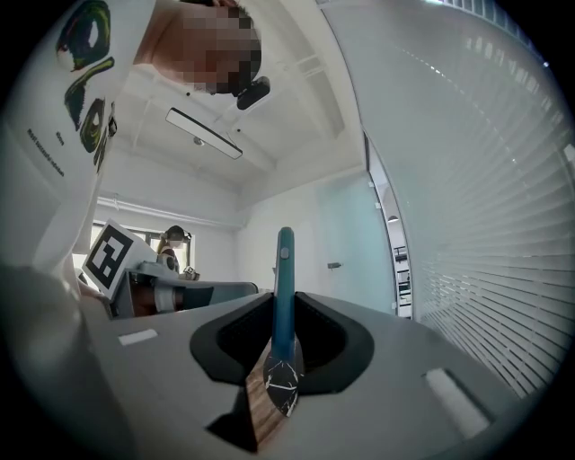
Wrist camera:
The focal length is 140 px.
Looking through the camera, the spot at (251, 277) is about 280 centimetres away.
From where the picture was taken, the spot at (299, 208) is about 248 centimetres away.
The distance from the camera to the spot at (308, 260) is 221 centimetres.
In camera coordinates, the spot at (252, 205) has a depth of 318 centimetres.
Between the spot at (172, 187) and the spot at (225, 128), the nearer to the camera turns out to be the spot at (225, 128).
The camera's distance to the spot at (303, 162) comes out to 267 centimetres.
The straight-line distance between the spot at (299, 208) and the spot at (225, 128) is 191 centimetres.
